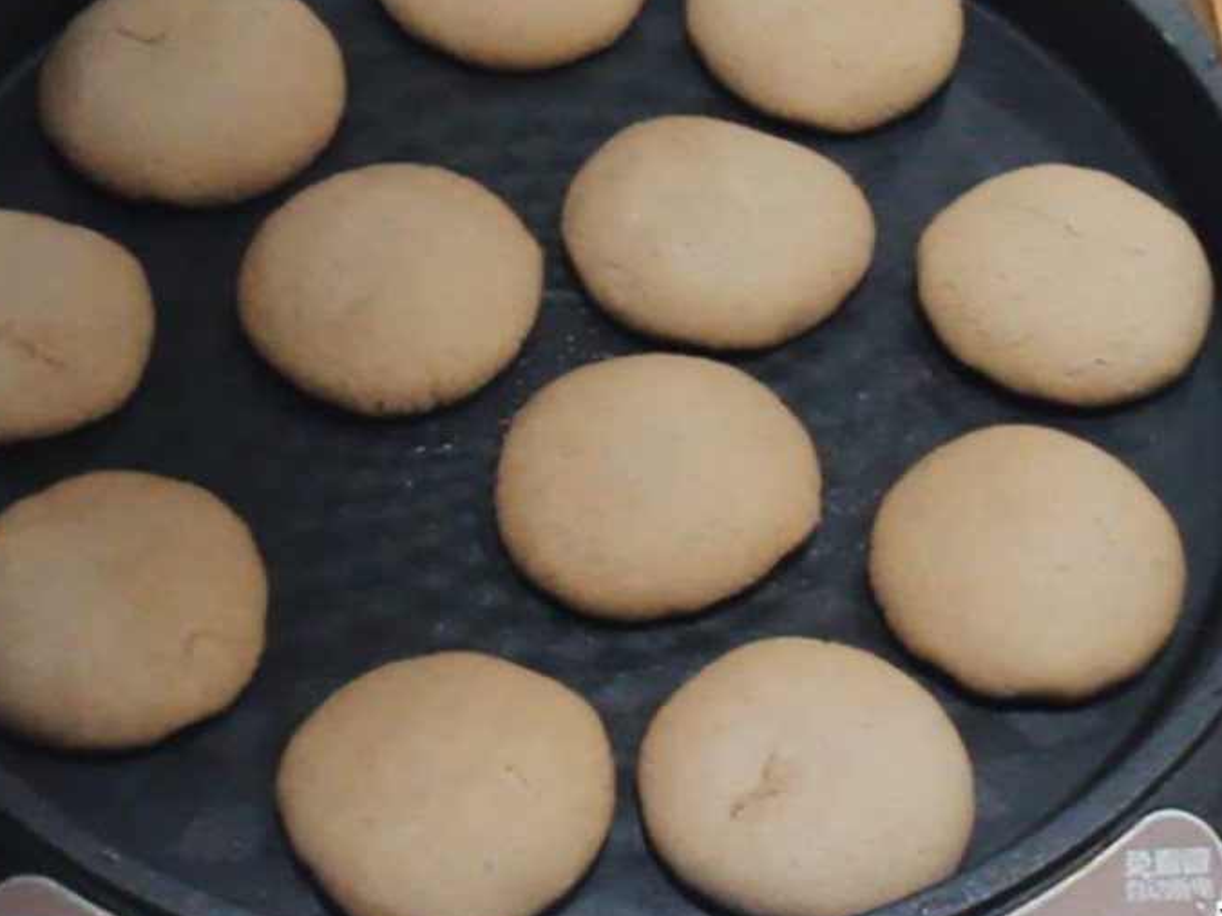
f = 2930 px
The camera's distance to the round dough bun @ 448,797 comes out to 0.621 meters.
